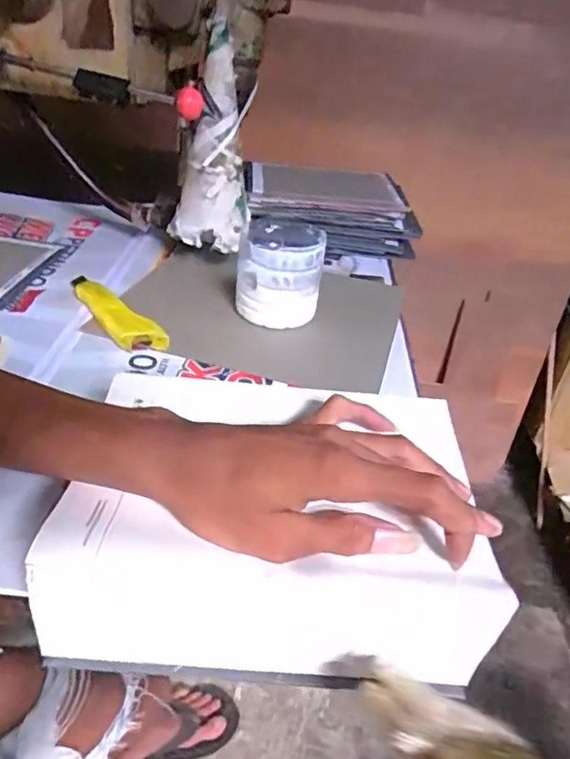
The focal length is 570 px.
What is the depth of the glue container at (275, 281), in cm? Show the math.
Opposite edges: (280, 221), (280, 330)
True span across the view ≈ 11.3 cm
Span in the image = 330 − 221 = 109 px
Depth = focal length × true span / span in the image = 570 × 11.3 / 109 = 59.1 cm
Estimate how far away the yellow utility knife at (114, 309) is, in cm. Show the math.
Opposite edges: (71, 283), (167, 349)
True span across the view ≈ 11.6 cm
Span in the image = √((167 − 71)² + (349 − 283)²) = 116 px
Depth = focal length × true span / span in the image = 570 × 11.6 / 116 = 57.0 cm
